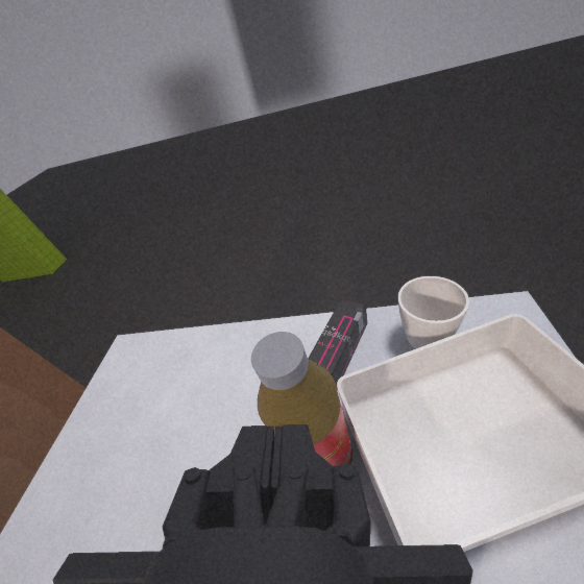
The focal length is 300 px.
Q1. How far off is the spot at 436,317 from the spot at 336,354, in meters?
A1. 0.12

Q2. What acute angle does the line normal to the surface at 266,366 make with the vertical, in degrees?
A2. 0

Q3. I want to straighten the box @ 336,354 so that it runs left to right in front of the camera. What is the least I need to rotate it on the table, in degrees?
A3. 61

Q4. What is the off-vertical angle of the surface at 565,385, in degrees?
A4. 0

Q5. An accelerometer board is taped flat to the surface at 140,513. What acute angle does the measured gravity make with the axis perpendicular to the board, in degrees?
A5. 0

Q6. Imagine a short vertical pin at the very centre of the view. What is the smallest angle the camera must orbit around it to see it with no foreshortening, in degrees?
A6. 42

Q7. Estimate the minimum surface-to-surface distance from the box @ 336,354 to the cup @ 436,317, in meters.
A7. 0.04

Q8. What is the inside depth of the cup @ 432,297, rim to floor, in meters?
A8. 0.06

